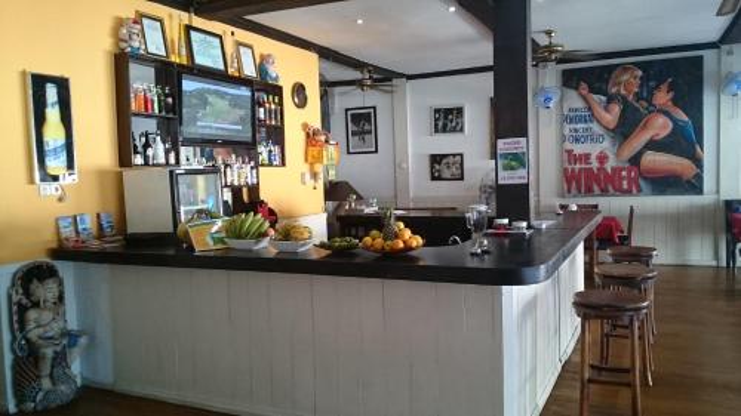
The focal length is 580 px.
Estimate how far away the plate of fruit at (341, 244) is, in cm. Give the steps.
Opposite edges: (317, 246), (359, 242)
Physical size ≈ 21.2 cm
Size in pixels = √((359 − 317)² + (246 − 242)²) = 42 px
Depth = focal length × physical size / size in pixels = 580 × 21.2 / 42 = 292.8 cm
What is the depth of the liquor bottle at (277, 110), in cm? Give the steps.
Opposite edges: (278, 96), (278, 125)
Physical size ≈ 28.3 cm
Size in pixels = 125 − 96 = 29 px
Depth = focal length × physical size / size in pixels = 580 × 28.3 / 29 = 566.0 cm
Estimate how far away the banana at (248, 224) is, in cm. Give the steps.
Opposite edges: (248, 213), (249, 238)
Physical size ≈ 13.8 cm
Size in pixels = √((249 − 248)² + (238 − 213)²) = 25 px
Depth = focal length × physical size / size in pixels = 580 × 13.8 / 25 = 320.2 cm
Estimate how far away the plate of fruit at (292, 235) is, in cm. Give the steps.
Opposite edges: (271, 241), (313, 241)
Physical size ≈ 21.7 cm
Size in pixels = 313 − 271 = 42 px
Depth = focal length × physical size / size in pixels = 580 × 21.7 / 42 = 299.7 cm
